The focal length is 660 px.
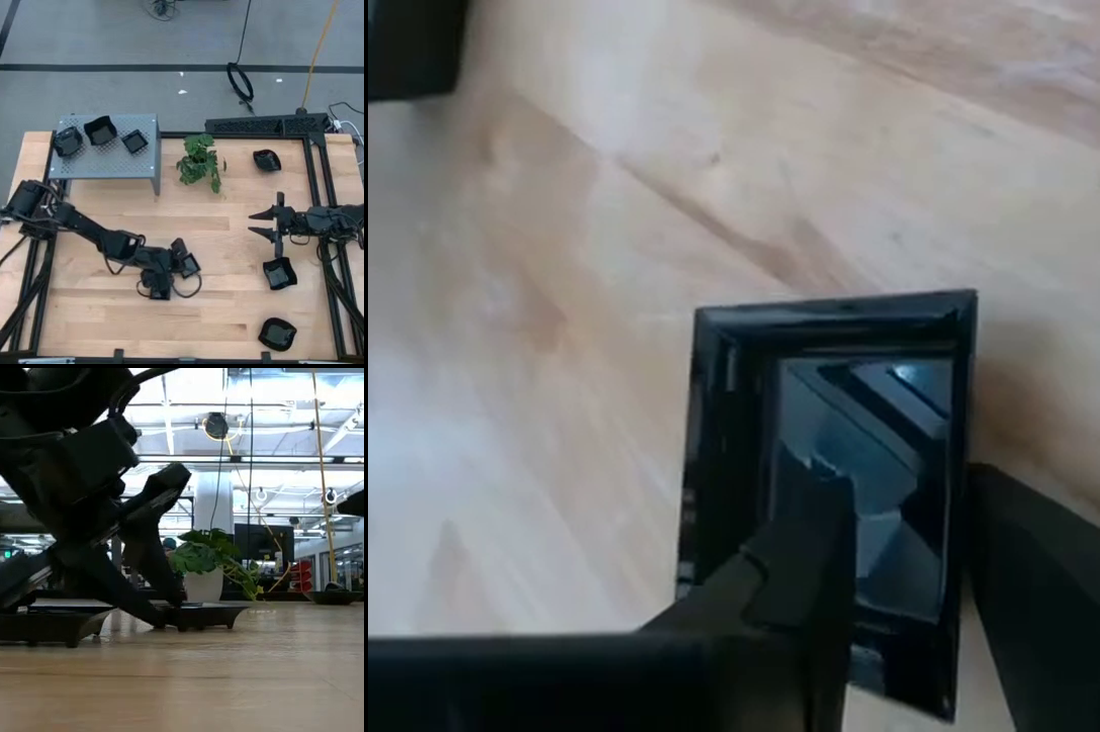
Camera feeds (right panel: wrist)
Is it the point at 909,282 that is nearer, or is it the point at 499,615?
the point at 909,282

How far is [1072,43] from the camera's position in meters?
0.095

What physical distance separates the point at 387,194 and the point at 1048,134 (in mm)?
303

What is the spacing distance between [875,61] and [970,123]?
0.089ft

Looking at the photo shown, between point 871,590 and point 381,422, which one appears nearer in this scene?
point 871,590

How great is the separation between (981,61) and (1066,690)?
0.317ft

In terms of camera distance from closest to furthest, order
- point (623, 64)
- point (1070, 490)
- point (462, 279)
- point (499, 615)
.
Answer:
1. point (1070, 490)
2. point (623, 64)
3. point (499, 615)
4. point (462, 279)

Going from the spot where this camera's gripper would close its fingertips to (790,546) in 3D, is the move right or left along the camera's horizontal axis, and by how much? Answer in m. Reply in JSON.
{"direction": "left", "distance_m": 0.021}

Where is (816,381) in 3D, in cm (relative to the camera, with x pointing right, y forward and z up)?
(1.5, 11.6, -0.3)

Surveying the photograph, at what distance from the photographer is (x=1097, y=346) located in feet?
0.292

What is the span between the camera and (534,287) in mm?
215

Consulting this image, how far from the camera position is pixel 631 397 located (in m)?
0.173

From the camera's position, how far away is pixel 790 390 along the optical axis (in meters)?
0.120

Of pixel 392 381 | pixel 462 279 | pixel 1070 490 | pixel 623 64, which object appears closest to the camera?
pixel 1070 490

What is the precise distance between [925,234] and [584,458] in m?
0.114

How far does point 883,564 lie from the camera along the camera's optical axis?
0.103 metres

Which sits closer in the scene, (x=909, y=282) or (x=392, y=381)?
(x=909, y=282)

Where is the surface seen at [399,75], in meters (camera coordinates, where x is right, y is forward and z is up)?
(-0.123, 0.269, 0.108)

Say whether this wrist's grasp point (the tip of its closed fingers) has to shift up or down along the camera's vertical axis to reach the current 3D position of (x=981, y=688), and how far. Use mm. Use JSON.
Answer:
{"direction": "down", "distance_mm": 31}

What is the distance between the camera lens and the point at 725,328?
0.121 m

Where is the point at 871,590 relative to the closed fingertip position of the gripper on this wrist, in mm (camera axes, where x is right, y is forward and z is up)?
(-6, -2, -16)

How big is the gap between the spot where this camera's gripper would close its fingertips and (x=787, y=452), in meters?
0.023

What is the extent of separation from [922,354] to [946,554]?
31 mm

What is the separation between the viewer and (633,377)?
17.3cm

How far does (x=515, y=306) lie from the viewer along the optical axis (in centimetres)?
22.3

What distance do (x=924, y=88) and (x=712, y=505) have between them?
0.276ft

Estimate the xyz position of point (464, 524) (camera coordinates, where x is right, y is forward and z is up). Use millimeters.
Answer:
(-88, 236, -53)
